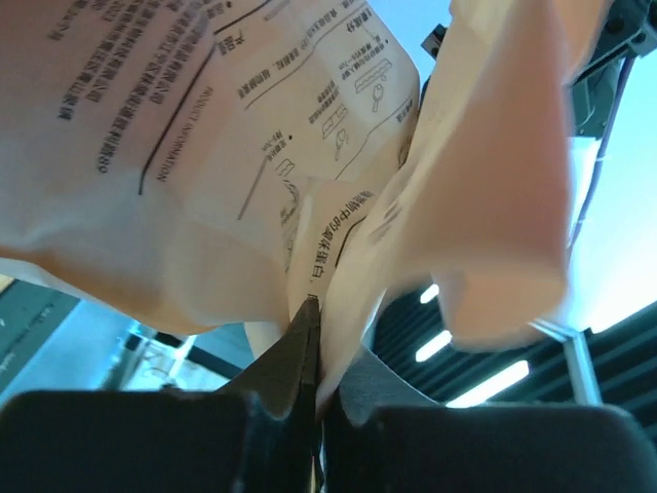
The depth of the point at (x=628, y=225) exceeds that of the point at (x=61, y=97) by 75.4 centimetres.
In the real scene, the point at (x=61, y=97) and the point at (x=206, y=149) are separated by 4.1 centimetres, point to point.
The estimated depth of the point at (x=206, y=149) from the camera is 13.9 centimetres.
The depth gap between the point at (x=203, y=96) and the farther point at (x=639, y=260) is 79.5 centimetres.
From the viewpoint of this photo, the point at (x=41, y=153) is 11.5 centimetres away.
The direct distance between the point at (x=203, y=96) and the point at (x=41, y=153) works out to 4.9 centimetres.
